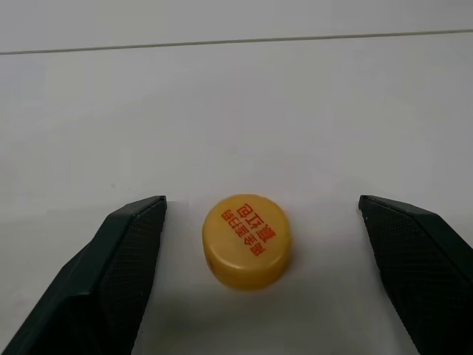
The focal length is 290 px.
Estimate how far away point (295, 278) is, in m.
0.093
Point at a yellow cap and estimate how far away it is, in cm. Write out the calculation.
Location: (247, 238)
Edges: (247, 194), (247, 289)
Size in pixels = 289 - 194 = 95 px
Physical size ~ 2.8 cm
Distance = focal length * physical size / size in pixels = 290 * 2.8 / 95 = 8.5 cm
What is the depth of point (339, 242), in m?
0.098
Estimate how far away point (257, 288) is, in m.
0.090
